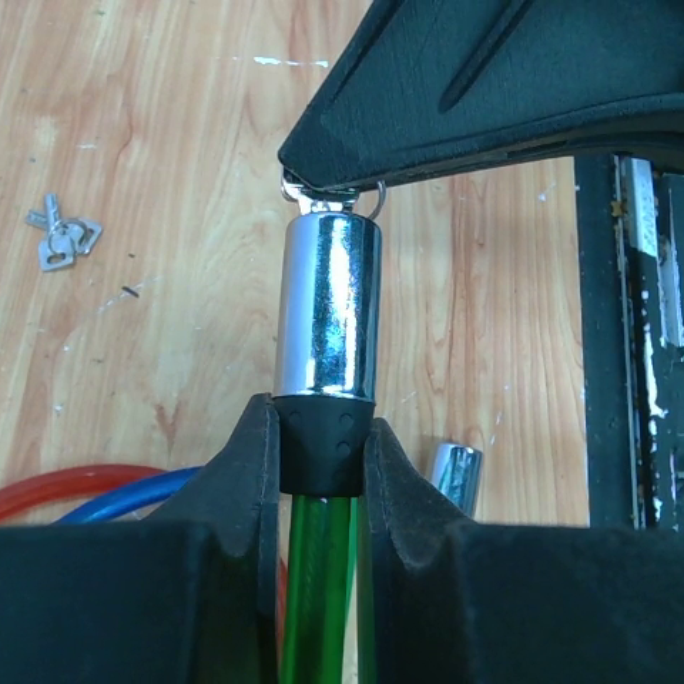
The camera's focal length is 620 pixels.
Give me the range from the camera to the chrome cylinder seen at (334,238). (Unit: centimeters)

The depth is 13 centimeters.

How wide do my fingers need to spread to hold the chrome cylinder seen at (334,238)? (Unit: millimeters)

It's about 20 millimeters across.

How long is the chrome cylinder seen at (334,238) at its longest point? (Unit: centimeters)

Approximately 4 centimeters.

